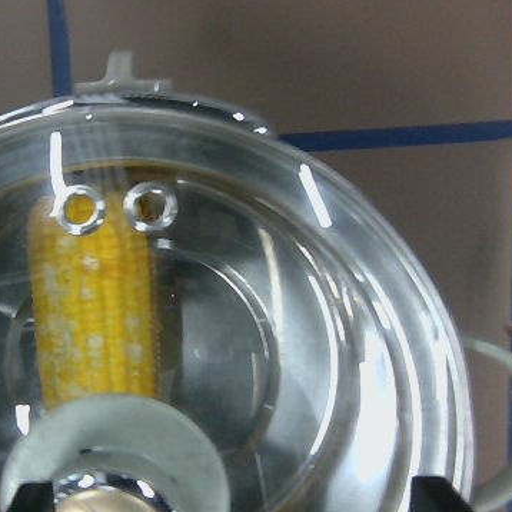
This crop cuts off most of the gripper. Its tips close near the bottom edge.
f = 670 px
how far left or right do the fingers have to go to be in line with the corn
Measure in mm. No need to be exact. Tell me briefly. For the corn: 45 millimeters to the left.
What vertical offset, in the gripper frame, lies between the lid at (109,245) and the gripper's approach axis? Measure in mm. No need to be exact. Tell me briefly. Should be 52 millimeters up.
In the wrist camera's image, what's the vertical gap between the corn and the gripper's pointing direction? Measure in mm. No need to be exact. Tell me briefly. 19 millimeters up in the tool frame.
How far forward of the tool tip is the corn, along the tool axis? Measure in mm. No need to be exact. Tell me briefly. Close to 105 millimeters.
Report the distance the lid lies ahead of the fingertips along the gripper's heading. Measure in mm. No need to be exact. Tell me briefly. I'd say 105 millimeters.
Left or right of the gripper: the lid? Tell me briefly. Left, that's it.
